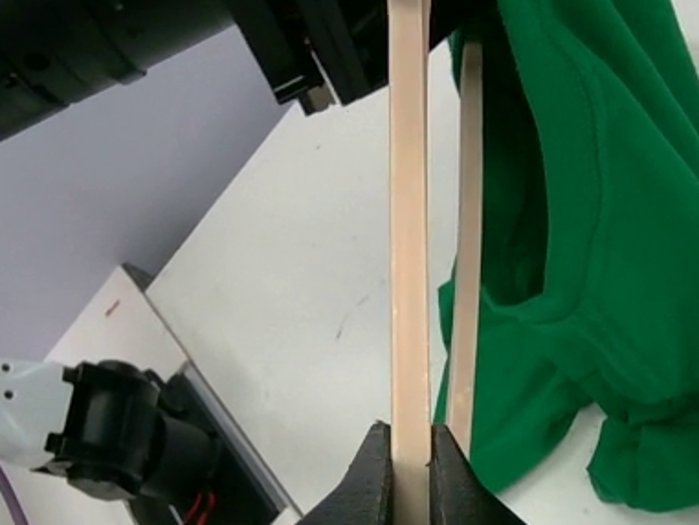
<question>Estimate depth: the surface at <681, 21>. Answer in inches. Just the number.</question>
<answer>20.9</answer>
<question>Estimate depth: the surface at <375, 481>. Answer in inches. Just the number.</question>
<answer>4.3</answer>
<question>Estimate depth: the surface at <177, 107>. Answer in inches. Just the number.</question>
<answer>30.3</answer>
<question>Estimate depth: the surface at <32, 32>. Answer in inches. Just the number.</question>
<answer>7.7</answer>
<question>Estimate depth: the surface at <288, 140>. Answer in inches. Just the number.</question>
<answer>29.8</answer>
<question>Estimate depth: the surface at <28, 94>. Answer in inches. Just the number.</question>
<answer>8.1</answer>
